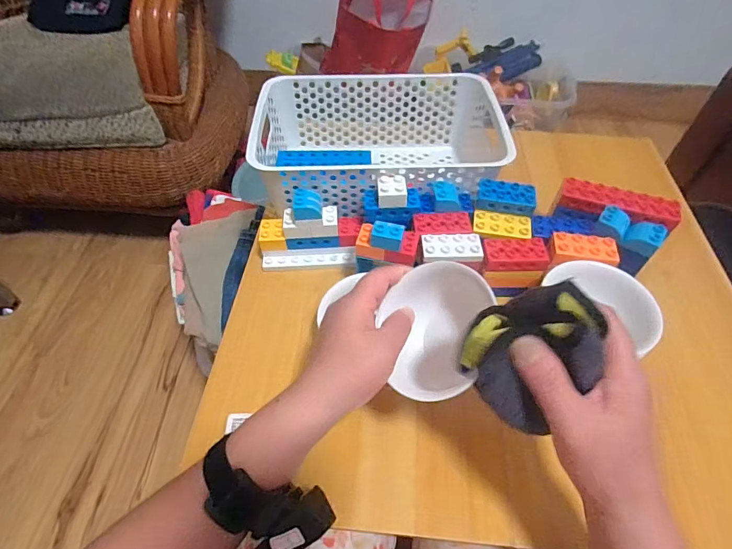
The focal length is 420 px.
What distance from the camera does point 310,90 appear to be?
0.597 meters

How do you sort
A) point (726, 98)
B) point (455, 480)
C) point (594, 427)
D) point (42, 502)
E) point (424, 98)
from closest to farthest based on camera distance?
point (594, 427), point (455, 480), point (424, 98), point (42, 502), point (726, 98)

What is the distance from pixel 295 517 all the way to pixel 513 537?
181 millimetres

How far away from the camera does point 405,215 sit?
0.480 m

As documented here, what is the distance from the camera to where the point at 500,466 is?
0.380 m

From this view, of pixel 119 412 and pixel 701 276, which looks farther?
pixel 119 412

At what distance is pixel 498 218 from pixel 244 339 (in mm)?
314

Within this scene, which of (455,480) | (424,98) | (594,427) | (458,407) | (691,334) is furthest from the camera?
(424,98)

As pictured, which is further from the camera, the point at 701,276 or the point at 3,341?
the point at 3,341

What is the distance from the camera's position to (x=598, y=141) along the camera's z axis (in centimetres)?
68.6

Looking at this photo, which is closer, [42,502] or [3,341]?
[42,502]

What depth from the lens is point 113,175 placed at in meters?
0.947

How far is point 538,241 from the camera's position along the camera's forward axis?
0.452 metres

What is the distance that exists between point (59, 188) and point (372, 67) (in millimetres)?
851

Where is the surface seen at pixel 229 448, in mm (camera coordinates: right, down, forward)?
(-98, 125, 300)

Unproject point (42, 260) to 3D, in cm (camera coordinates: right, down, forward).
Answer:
(-89.1, -3.8, 114.8)

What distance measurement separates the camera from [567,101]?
50.28 inches

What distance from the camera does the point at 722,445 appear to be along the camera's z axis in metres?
0.396

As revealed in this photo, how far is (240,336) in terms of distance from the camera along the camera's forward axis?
46.3 centimetres

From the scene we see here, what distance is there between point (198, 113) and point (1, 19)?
26.06 inches

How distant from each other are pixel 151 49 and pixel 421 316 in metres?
0.817

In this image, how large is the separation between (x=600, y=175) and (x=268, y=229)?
486 millimetres

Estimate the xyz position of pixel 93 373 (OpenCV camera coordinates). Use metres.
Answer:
(-0.623, 0.226, 0.957)
